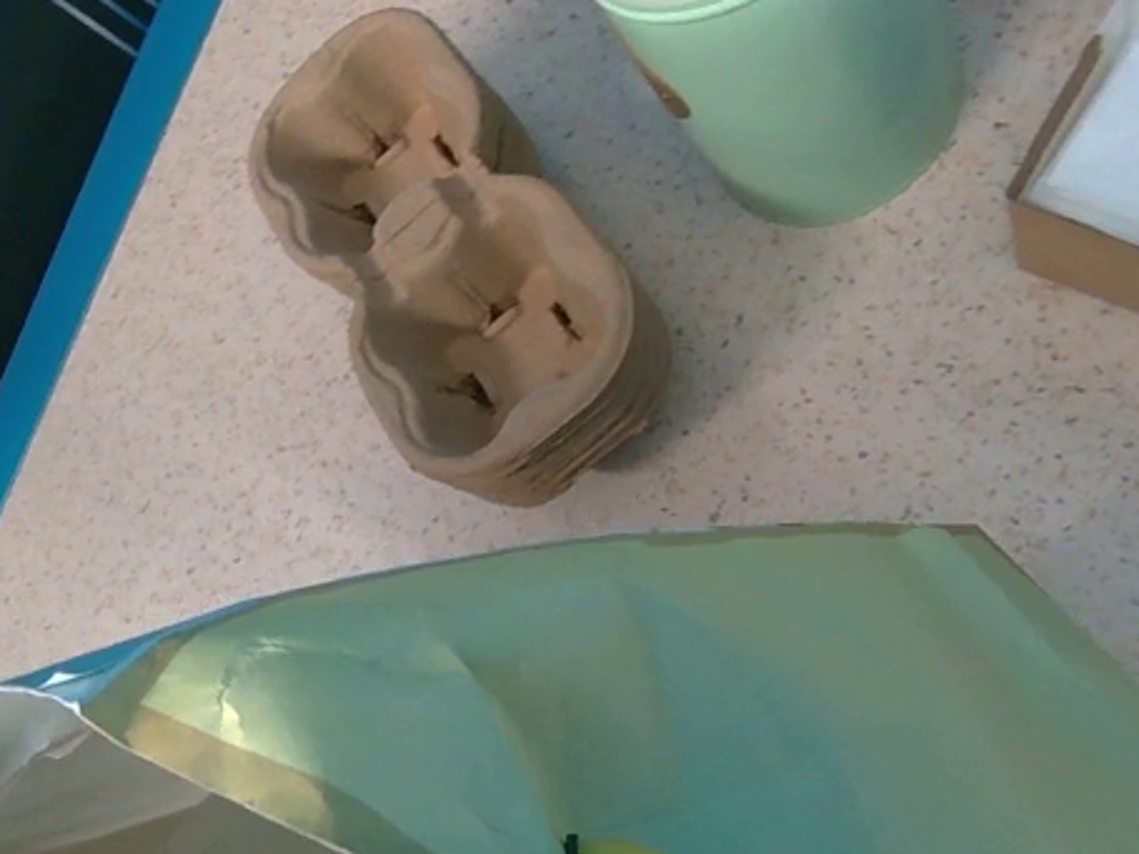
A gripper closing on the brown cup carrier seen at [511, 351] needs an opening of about 4in.
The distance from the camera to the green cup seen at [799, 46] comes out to 12in.
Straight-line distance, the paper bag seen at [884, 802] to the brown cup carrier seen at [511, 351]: 12in.
